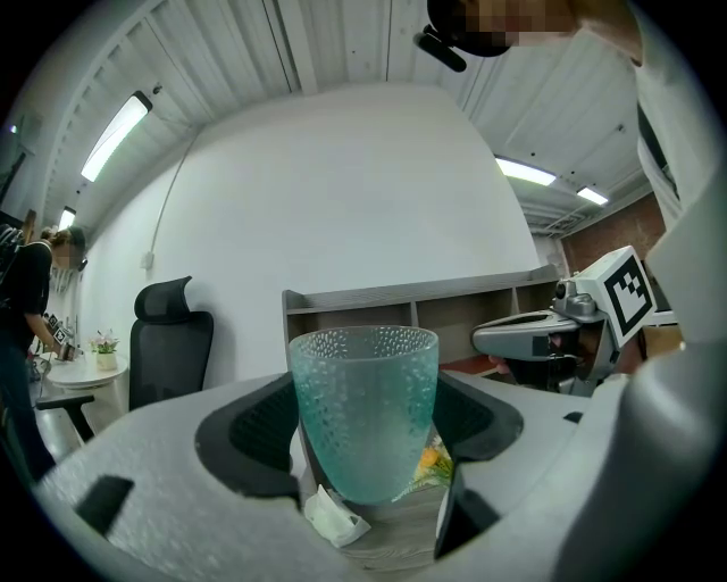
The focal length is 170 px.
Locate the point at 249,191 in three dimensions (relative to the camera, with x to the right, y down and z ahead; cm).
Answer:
(-50.2, -42.9, 60.7)

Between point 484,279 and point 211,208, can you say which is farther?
point 211,208

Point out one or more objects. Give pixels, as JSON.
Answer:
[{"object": "green dimpled glass cup", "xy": [365, 415]}]

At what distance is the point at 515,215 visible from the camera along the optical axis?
579mm

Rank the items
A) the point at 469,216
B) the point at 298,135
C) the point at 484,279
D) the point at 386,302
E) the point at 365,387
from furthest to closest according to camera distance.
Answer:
the point at 298,135 > the point at 469,216 > the point at 484,279 > the point at 386,302 > the point at 365,387

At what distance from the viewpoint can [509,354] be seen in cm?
13.1

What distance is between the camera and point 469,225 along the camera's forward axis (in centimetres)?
56.8

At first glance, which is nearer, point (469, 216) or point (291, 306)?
point (291, 306)

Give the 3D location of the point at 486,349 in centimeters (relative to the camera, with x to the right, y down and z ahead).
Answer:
(12.8, 6.3, 15.2)

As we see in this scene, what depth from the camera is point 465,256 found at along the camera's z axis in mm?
549

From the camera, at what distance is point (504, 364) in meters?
0.16

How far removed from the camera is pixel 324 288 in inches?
21.14

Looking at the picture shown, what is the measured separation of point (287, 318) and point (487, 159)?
3.660ft

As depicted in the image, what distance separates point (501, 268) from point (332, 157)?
0.82m

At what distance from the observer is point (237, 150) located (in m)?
0.66

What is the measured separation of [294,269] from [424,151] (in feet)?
2.48

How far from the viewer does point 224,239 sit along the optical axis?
1.876ft

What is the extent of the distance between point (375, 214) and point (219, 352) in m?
0.76
